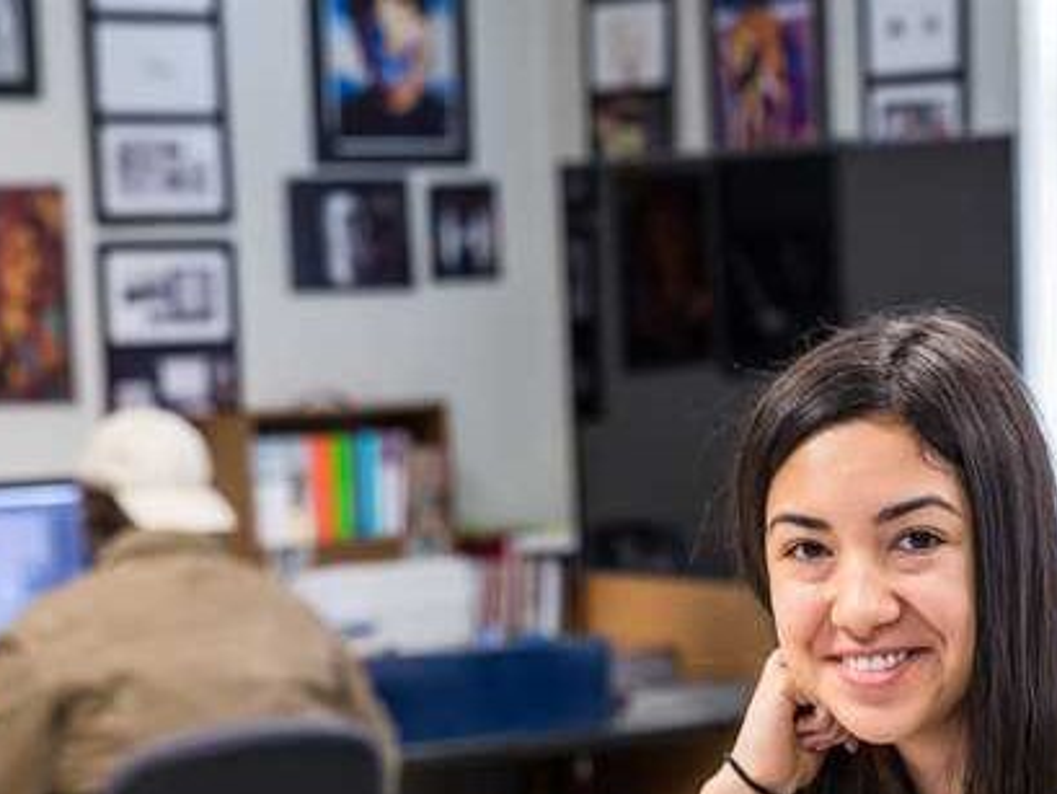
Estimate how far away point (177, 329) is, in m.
6.086
